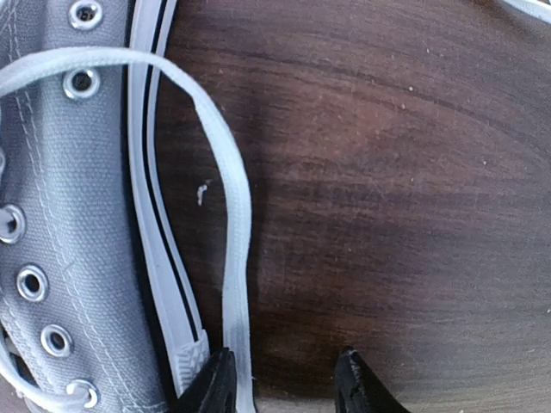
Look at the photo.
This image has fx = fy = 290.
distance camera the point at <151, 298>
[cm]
Maybe 8.1 cm.

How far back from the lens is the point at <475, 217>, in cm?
8.5 cm, roughly.

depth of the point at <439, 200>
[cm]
It's roughly 8.6 cm from the lens.

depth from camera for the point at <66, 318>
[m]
Around 0.062 m.

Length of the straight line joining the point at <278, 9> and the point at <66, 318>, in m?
Roughly 0.116 m.

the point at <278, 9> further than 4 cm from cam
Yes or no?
Yes.

